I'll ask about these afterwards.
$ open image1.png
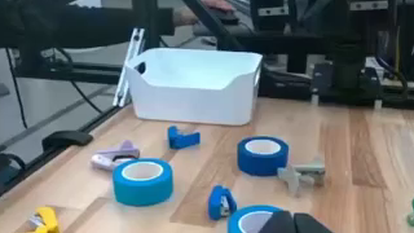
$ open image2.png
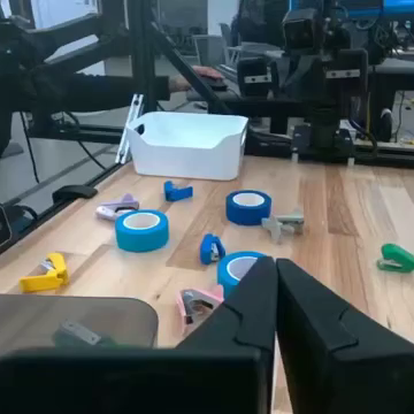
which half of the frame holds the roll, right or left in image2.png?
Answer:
left
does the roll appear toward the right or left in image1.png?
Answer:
left
